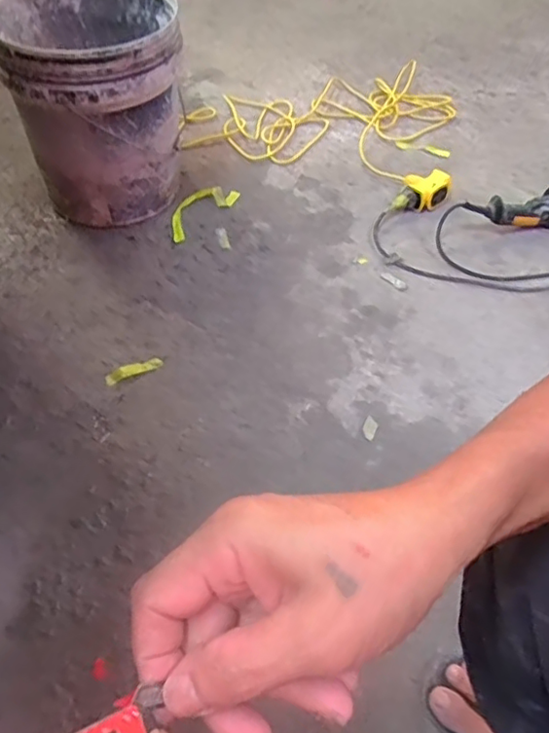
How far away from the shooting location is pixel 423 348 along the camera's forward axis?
3.020 feet

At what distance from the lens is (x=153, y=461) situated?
0.787 meters

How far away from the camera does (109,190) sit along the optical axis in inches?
39.33

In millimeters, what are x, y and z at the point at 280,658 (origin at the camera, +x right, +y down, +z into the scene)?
(2, 102, 206)

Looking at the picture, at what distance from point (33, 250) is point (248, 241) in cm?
37.8

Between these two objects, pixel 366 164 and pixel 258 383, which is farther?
pixel 366 164

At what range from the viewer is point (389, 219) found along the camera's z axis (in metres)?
1.096

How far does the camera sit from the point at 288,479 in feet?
2.572

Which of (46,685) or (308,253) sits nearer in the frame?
(46,685)

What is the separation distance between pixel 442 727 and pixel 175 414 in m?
0.486

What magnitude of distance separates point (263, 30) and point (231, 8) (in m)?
0.174

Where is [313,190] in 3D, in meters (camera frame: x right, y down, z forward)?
(0.077, -0.343, 1.148)

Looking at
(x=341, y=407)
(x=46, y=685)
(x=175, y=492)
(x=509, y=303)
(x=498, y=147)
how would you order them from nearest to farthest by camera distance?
(x=46, y=685), (x=175, y=492), (x=341, y=407), (x=509, y=303), (x=498, y=147)

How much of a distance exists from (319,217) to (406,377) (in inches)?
15.22

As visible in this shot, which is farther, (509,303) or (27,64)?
(509,303)

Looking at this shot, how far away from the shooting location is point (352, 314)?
0.958 m

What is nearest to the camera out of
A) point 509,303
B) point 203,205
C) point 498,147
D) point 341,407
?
point 341,407

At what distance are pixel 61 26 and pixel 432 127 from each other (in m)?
0.790

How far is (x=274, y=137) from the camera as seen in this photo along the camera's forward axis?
4.067 feet

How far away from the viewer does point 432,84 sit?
1449 millimetres

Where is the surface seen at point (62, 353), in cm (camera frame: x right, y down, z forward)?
(-32.1, -1.9, 88.6)

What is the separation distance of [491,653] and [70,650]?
17.98 inches

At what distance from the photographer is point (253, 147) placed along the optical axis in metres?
1.223
